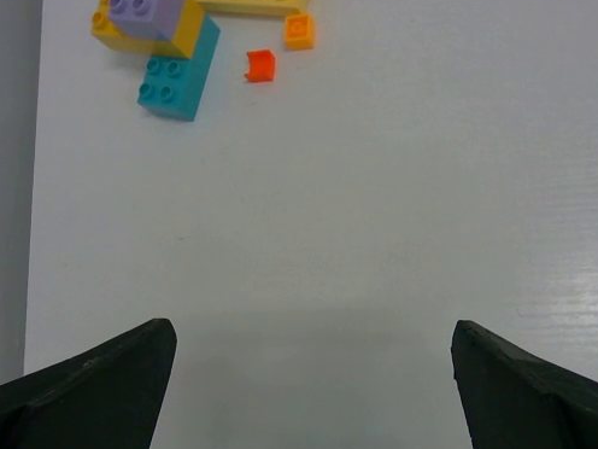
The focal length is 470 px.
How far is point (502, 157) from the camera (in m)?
0.243
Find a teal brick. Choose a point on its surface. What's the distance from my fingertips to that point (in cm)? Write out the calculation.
Where the fingertips would meet: pixel (310, 330), depth ≈ 14.9 cm
Teal brick: pixel (171, 89), depth ≈ 28.3 cm
Ahead = object depth - fingertip depth = 28.3 - 14.9 = 13.4 cm
Right of the fingertips ≈ -8.9 cm
Down from the fingertips ≈ -13.0 cm
Distance = √(ahead² + right² + down²) = √(13.4² + (-8.9)² + (-13.0)²) = 20.7 cm
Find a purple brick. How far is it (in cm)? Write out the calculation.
Pixel: (145, 9)
Opposite edges: (110, 10), (181, 10)
Size in the image = 181 - 110 = 71 px
Physical size ≈ 3.8 cm
Depth = focal length × physical size / size in the image = 470 × 3.8 / 71 = 25.2 cm
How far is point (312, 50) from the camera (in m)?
0.283
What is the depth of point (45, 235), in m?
0.331
